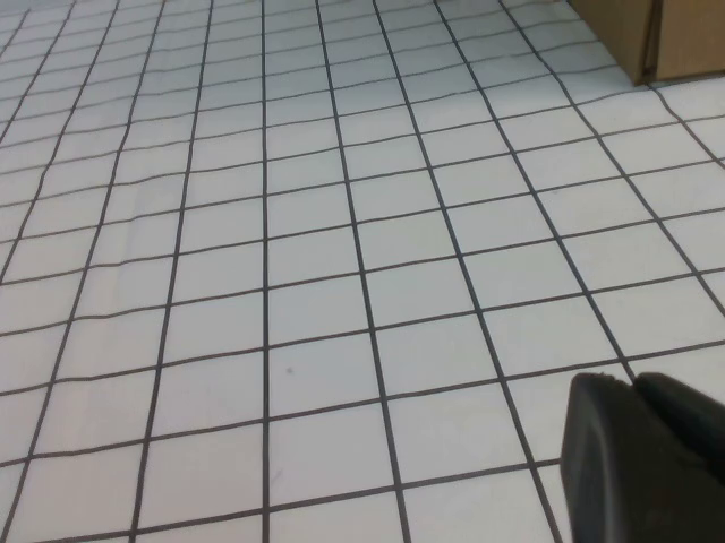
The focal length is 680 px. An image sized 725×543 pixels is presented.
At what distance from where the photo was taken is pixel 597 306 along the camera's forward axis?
29.6cm

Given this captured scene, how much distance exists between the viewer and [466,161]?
0.389 meters

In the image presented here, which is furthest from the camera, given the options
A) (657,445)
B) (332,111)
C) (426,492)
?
(332,111)

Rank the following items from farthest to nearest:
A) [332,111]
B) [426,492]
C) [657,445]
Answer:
[332,111], [426,492], [657,445]

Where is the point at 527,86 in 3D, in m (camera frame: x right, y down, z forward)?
(0.110, -0.125, 0.442)

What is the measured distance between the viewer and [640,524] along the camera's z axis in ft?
0.239

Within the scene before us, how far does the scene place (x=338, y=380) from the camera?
11.17 inches

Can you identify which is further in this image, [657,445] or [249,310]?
[249,310]

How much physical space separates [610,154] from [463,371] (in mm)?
172

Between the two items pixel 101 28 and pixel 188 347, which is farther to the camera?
pixel 101 28

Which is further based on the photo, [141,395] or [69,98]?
[69,98]

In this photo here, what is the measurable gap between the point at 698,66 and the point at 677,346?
21.5cm

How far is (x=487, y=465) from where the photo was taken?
0.246m

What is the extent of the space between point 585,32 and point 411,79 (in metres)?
0.130

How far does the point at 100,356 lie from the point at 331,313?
106 mm

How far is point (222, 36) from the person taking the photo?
0.564 metres

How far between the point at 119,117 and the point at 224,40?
125mm

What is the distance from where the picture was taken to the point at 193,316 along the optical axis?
12.73 inches

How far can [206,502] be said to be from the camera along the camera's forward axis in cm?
25.0

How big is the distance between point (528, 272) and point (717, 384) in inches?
3.57

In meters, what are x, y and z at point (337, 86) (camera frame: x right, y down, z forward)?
(-0.012, -0.135, 0.476)

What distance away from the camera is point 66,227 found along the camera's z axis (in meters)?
0.391

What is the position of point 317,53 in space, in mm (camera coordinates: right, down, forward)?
(-28, -171, 519)
